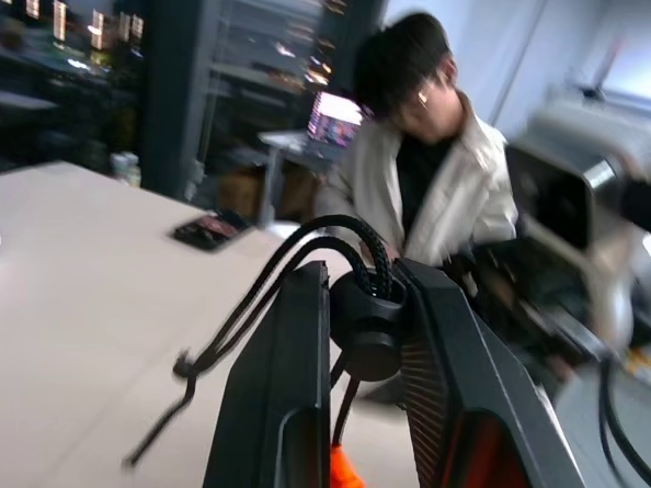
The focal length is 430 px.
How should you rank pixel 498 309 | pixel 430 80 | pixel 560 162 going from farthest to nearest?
pixel 430 80
pixel 498 309
pixel 560 162

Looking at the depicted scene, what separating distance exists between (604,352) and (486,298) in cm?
4.6

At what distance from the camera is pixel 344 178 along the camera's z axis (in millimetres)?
1077

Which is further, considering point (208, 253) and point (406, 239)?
point (406, 239)

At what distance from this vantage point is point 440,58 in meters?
0.80

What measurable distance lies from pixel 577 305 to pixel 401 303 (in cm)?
11.0

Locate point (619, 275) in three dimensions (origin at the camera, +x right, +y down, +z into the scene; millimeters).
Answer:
(109, 12, 161)

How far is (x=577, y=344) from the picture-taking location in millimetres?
156

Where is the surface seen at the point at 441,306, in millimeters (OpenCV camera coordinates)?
(21, 12, 80)

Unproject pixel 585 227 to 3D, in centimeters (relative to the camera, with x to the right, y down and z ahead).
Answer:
(8.6, -0.5, 14.4)

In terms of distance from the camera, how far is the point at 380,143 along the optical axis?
0.97 meters

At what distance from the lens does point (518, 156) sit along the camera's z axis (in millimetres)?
154

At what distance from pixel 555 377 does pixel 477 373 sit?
0.385 ft

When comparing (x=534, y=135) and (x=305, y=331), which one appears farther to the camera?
(x=534, y=135)

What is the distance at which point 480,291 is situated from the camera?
0.18 meters

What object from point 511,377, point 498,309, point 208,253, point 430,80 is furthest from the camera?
point 430,80

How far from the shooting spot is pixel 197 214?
690mm

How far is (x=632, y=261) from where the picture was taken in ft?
0.52

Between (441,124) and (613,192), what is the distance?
0.77 metres

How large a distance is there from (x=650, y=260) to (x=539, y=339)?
0.07m

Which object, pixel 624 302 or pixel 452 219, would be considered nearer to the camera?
pixel 624 302

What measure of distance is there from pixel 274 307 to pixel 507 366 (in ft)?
0.14

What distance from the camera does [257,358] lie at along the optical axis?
69 millimetres
